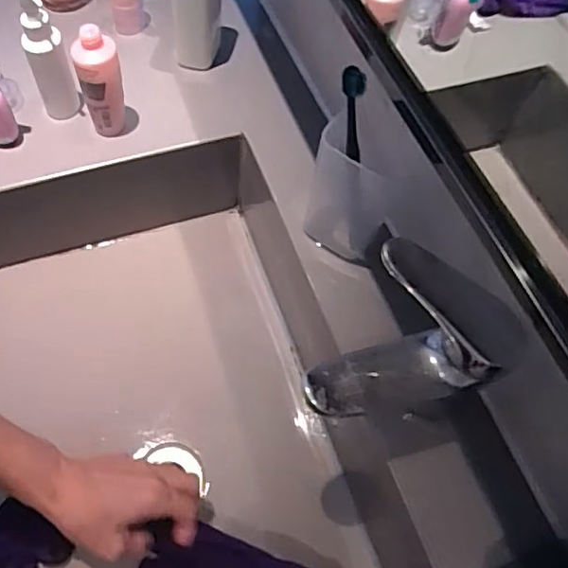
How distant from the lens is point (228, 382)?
64.3cm

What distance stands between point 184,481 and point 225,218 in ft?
1.131

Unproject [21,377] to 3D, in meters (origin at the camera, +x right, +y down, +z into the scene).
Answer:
(-0.308, 0.109, 0.634)

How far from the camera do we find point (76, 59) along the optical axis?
1.657 ft

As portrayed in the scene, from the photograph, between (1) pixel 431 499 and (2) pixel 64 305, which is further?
(2) pixel 64 305

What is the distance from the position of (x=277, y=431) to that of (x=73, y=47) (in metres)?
0.442

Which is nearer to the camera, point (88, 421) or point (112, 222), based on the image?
point (88, 421)

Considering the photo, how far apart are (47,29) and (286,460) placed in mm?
500

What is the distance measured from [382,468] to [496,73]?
47.4 centimetres

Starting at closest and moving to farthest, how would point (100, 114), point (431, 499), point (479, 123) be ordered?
point (431, 499), point (100, 114), point (479, 123)

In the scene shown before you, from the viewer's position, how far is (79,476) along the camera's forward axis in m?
0.432

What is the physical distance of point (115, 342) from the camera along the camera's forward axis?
0.676 meters

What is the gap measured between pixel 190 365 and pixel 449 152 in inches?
17.01

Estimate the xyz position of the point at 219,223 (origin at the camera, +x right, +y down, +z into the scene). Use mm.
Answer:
(-86, -79, 726)

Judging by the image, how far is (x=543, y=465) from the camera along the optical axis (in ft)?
1.560

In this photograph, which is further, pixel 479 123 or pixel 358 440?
pixel 479 123

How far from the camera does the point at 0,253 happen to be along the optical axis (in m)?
0.661

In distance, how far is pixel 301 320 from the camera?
2.272ft

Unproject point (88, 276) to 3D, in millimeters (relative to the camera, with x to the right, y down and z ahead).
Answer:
(-250, -9, 693)

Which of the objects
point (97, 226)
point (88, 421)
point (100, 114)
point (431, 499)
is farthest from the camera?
point (97, 226)

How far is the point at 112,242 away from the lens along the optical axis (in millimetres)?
708

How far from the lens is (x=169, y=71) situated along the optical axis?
652mm

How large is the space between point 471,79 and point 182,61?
1.144ft
